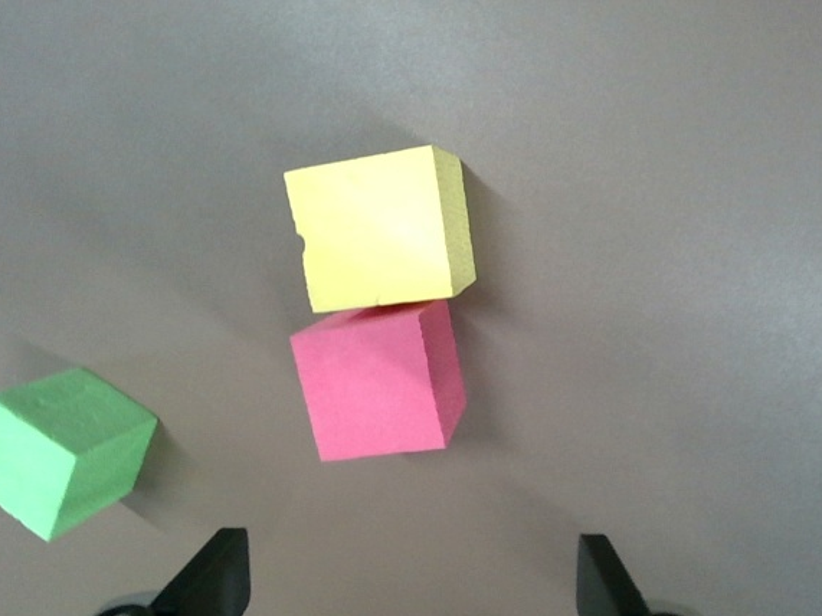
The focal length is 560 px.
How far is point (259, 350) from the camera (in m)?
0.31
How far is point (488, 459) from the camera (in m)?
0.30
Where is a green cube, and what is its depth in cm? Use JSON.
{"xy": [65, 446], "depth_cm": 28.5}
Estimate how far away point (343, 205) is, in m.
0.22
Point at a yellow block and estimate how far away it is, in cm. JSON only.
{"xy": [382, 228], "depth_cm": 22.2}
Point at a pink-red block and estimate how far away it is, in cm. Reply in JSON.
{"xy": [376, 382], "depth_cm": 23.8}
